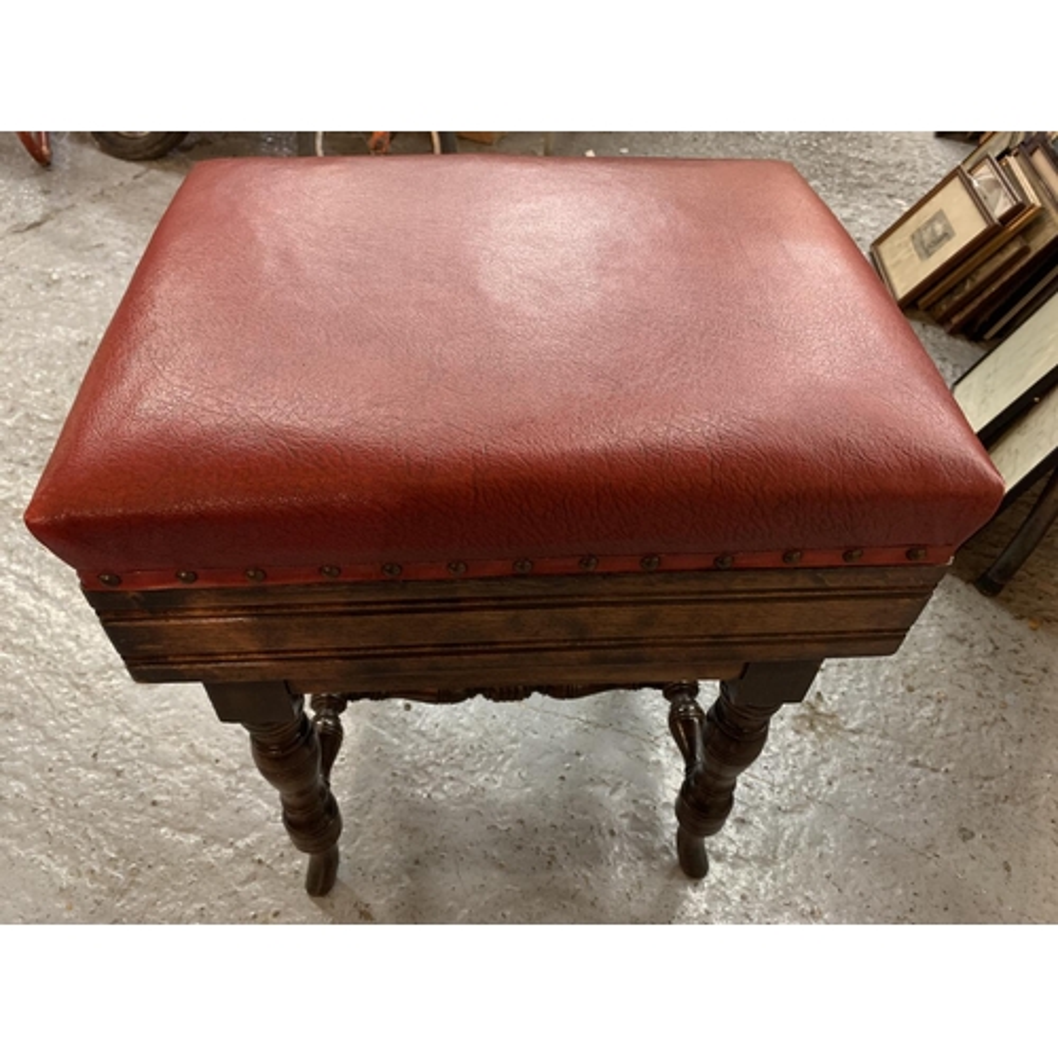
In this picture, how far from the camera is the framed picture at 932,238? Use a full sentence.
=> In this image, the depth of the framed picture at 932,238 is roughly 169.7 cm.
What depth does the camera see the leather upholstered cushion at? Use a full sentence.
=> In this image, the depth of the leather upholstered cushion is roughly 84.1 cm.
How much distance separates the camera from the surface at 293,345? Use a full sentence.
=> The estimated depth of the surface at 293,345 from the camera is 85.5 cm.
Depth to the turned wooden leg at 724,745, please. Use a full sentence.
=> In camera coordinates, the turned wooden leg at 724,745 has a depth of 101.6 cm.
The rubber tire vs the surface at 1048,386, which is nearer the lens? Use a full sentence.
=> Checking the rubber tire against the surface at 1048,386, the one with less depth is the surface at 1048,386.
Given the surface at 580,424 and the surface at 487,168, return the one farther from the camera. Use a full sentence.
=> Between the surface at 580,424 and the surface at 487,168, the one lying at greater depth is the surface at 487,168.
